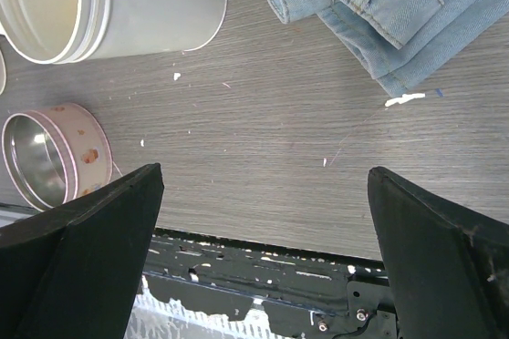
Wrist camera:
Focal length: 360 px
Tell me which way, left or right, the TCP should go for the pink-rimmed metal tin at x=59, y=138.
left
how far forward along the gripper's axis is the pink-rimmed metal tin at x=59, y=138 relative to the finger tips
7.2 in
